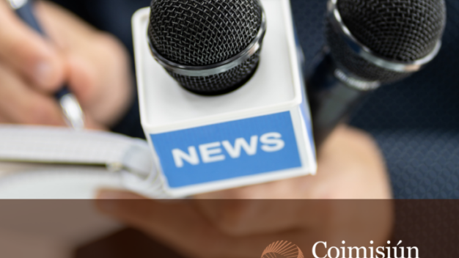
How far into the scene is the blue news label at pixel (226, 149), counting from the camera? I'd say 24.3 cm.
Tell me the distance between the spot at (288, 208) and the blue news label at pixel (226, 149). I'd say 8.4 cm.
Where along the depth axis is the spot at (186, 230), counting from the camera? Depth: 33.9 cm.
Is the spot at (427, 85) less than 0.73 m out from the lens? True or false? True
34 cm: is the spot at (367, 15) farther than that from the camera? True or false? False
